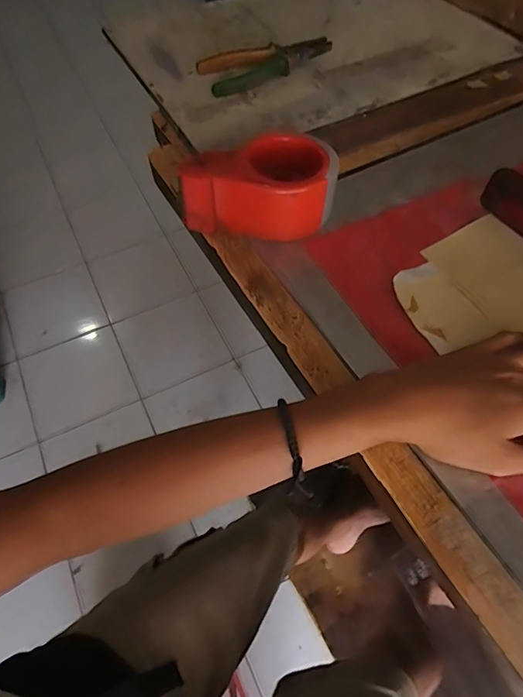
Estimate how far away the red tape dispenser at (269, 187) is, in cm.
43.6
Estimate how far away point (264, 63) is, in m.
0.58
